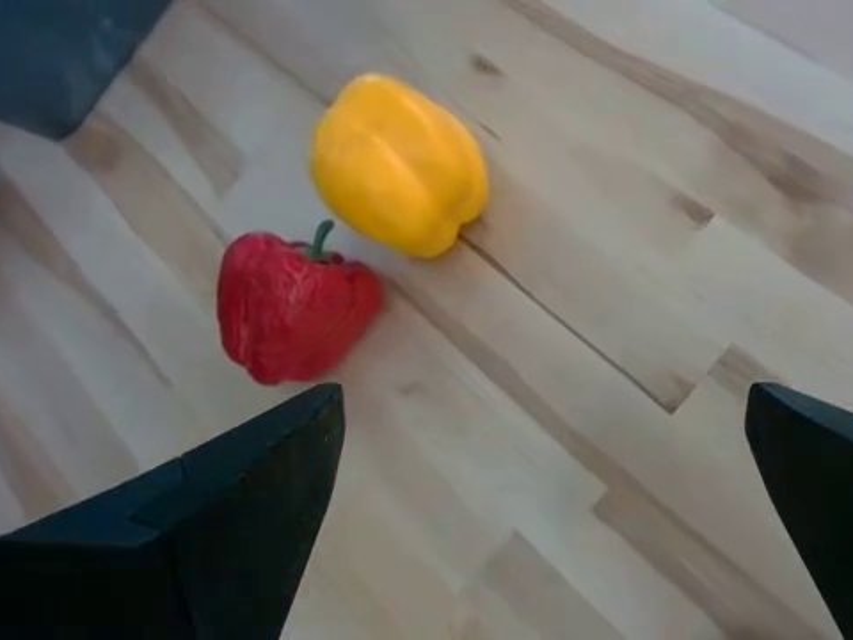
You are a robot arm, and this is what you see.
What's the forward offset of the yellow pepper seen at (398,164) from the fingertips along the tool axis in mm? Roughly 164 mm.
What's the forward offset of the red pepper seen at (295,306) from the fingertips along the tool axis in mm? Roughly 153 mm.
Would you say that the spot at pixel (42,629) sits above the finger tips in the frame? No.
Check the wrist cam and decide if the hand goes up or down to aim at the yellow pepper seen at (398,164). Go up to aim at the yellow pepper seen at (398,164).
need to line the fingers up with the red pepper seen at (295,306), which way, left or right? Left.
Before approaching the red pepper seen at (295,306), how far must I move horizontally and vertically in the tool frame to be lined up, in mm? In gripper coordinates, pointing the fingers straight at the red pepper seen at (295,306) calls for a shift of 106 mm to the left and 30 mm down.
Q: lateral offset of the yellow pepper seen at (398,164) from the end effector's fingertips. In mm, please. 57 mm to the left to line up with the yellow pepper seen at (398,164).
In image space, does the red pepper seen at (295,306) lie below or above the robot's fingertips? In the photo, the red pepper seen at (295,306) is above the robot's fingertips.
